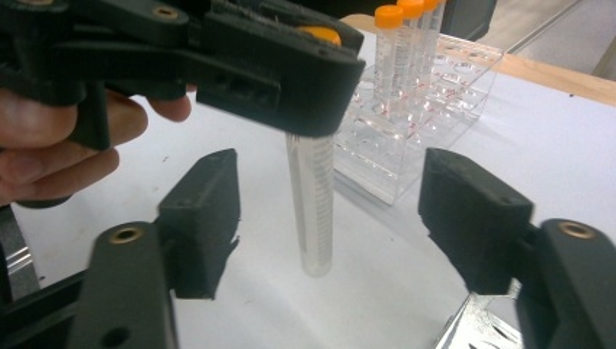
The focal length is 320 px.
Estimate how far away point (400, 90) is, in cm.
25.3
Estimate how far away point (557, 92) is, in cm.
35.0
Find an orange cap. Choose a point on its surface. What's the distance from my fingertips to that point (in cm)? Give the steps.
Where the fingertips would meet: pixel (332, 192), depth ≈ 11.2 cm
Orange cap: pixel (385, 23), depth ≈ 23.6 cm
Ahead = object depth − fingertip depth = 23.6 − 11.2 = 12.4 cm
Right of the fingertips ≈ 5.0 cm
Down from the fingertips ≈ -11.9 cm
Distance = √(ahead² + right² + down²) = √(12.4² + 5.0² + (-11.9)²) = 17.9 cm
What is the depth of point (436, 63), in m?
0.278
